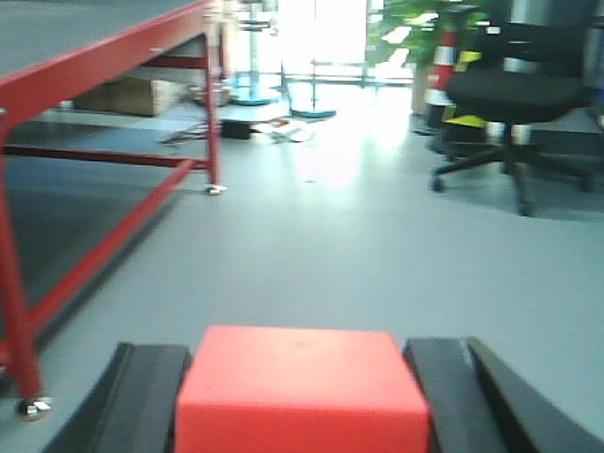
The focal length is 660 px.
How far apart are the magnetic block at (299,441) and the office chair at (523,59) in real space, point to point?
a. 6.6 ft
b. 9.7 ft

b.

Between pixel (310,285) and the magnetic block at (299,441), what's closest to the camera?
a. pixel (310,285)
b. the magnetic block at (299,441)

b.

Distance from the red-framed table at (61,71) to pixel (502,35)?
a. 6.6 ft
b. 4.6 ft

a.

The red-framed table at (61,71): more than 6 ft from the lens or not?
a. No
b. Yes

a.

